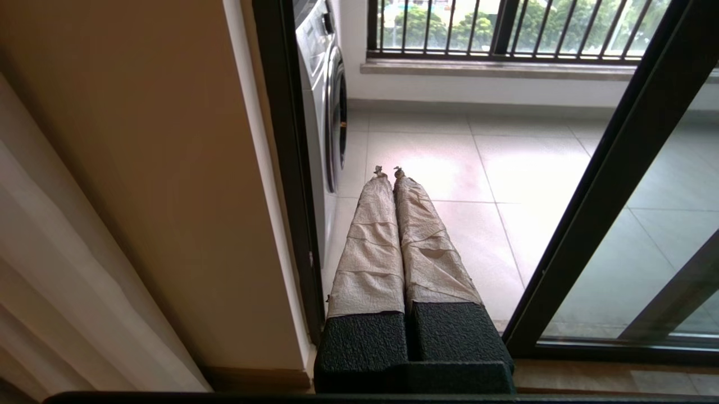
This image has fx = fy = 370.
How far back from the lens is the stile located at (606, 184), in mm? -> It's 669 millimetres away.
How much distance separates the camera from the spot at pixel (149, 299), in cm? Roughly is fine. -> The depth is 69 centimetres.
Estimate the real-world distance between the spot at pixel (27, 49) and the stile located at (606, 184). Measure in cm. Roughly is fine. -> Estimated: 88 centimetres.
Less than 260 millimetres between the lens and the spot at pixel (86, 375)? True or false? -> False.
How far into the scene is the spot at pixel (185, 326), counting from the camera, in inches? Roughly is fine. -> The camera is 33 inches from the spot at pixel (185, 326).
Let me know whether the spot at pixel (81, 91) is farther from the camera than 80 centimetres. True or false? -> False.
